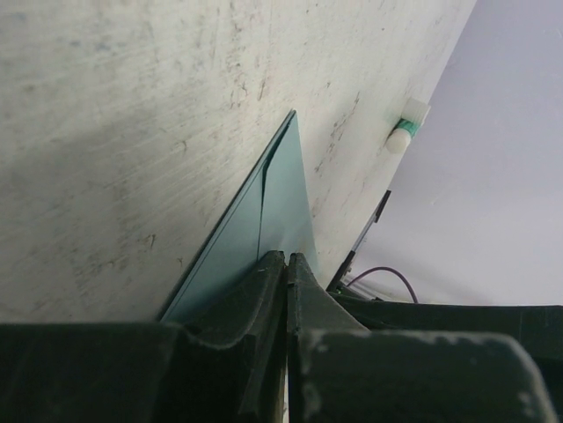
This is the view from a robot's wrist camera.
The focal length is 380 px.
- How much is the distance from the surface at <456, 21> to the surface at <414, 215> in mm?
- roughly 473 millimetres
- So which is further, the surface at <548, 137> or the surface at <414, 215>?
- the surface at <414, 215>
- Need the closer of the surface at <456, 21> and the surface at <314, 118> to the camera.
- the surface at <314, 118>
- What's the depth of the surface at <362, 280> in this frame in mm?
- roughly 889 millimetres
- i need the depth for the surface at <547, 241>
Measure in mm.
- roughly 713 millimetres
